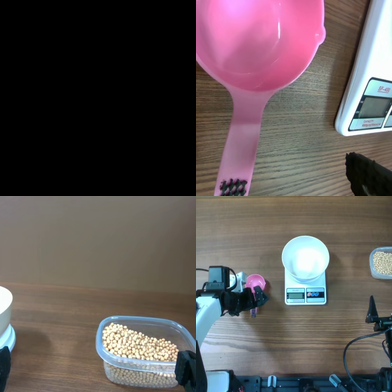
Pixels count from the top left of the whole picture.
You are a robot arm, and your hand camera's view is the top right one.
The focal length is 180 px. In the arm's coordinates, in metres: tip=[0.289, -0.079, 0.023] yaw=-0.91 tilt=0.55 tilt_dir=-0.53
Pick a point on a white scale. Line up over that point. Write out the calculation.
White scale: at (377, 93)
Spot straight below the gripper: (262, 155)
Gap right in the image ≈ 0.133 m
Gap up in the image ≈ 0.020 m
Image right, in the arm's axes = (cos(yaw), sin(yaw)) = (cos(-0.91), sin(-0.91)) = (0.614, -0.790)
Image up, in the arm's axes = (-sin(yaw), cos(yaw)) = (0.790, 0.614)
Move = gap right * image right + gap up * image up = 0.133 * (0.614, -0.790) + 0.020 * (0.790, 0.614) = (0.097, -0.093) m
Target = tip + move = (0.289, -0.079) + (0.097, -0.093) = (0.386, -0.172) m
Length of the move = sqrt(0.097^2 + (-0.093)^2) = 0.134 m
Lined up already (within 0.02 m)? 0.134 >= 0.02, so no
